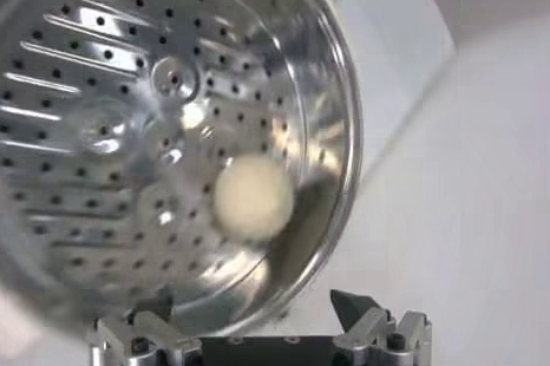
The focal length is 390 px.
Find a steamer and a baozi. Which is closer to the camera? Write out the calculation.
Steamer: at (67, 141), depth ≈ 28.9 cm
Baozi: at (254, 197), depth ≈ 32.6 cm
Comparison: 28.9 < 32.6
Closer to the camera: steamer
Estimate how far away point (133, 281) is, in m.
0.33
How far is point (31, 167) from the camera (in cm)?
27.9
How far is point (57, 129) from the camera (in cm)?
28.4
